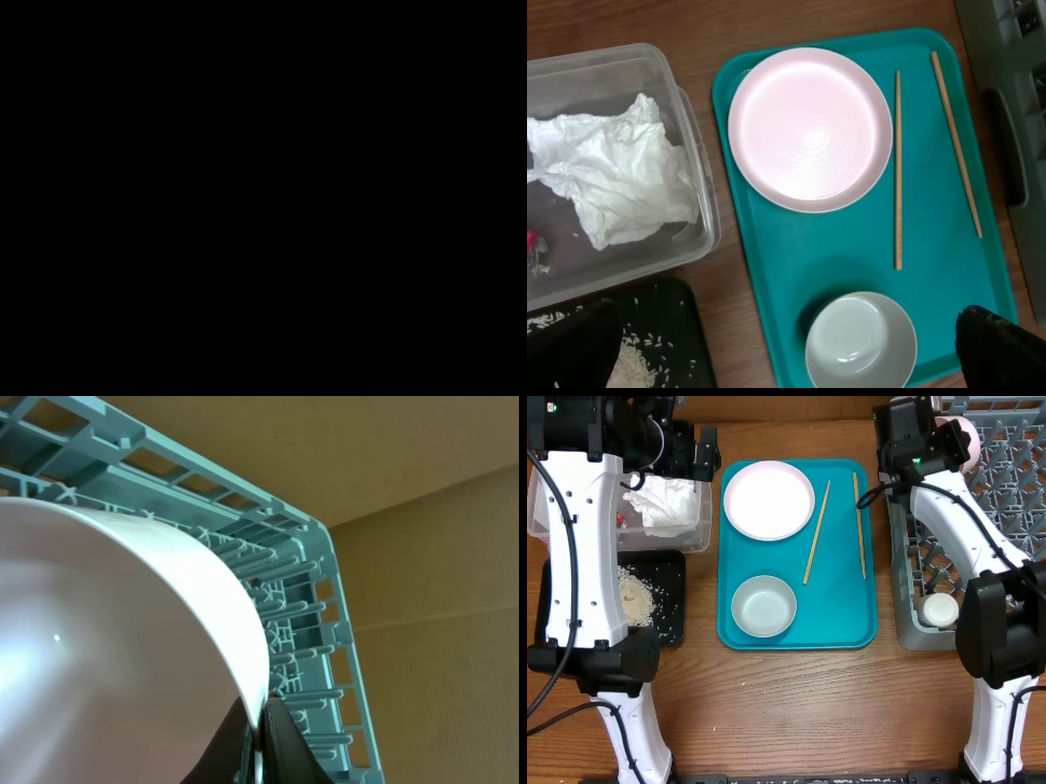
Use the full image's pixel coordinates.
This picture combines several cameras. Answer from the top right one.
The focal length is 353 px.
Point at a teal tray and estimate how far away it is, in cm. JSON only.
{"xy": [952, 269], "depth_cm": 43.1}
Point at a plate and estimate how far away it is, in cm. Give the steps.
Pixel: (810, 127)
Edge pixels: (810, 47), (810, 213)
Span in pixels = 213 − 47 = 166 px
Real span ≈ 18.7 cm
Distance = focal length × real span ÷ span in pixels = 353 × 18.7 ÷ 166 = 39.8 cm
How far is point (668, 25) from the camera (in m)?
0.394
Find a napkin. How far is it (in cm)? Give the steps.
Pixel: (612, 172)
Edge pixels: (590, 114), (621, 243)
Span in pixels = √((621 − 590)² + (243 − 114)²) = 133 px
Real span ≈ 13.4 cm
Distance = focal length × real span ÷ span in pixels = 353 × 13.4 ÷ 133 = 35.6 cm
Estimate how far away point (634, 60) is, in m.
0.288
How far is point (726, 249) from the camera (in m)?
0.390
